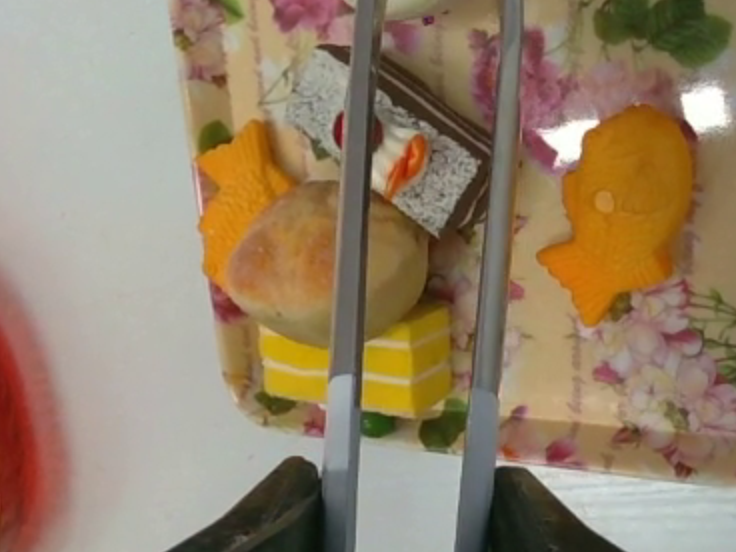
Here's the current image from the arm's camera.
would 20 cm of forward travel leave the gripper short of the flowered tray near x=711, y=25
Return JSON.
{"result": false}
How far must I translate sideways so my jaws align with the flowered tray? [centimetres] No need to be exact. Return JSON. Count right as positive.
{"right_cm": 8}
how far do I still have to push forward to be even with the yellow cake near x=409, y=359
[centimetres] No need to be exact. Return JSON.
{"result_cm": 8}
Approach-axis distance from fingertips to the orange fish biscuit near x=627, y=195, please. [centimetres] No need to be exact. Return JSON.
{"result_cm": 9}
Which way should I jog the tool to line it up with the orange fish biscuit near x=627, y=195, left or right? Return JSON.
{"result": "right"}
With a tolerance of 3.1 cm, is the gripper pointed at the yellow cake near x=409, y=359? Return JSON.
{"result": false}
